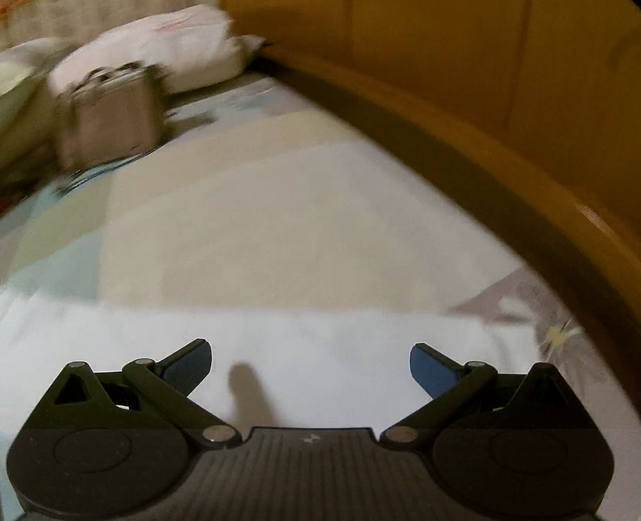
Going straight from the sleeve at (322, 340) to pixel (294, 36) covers 57 cm.
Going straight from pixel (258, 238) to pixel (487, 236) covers 19 cm.
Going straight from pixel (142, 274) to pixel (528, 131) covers 33 cm.
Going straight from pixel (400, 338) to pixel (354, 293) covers 4 cm.
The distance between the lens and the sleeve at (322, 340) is 18 cm.
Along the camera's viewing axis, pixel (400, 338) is 18 cm out.
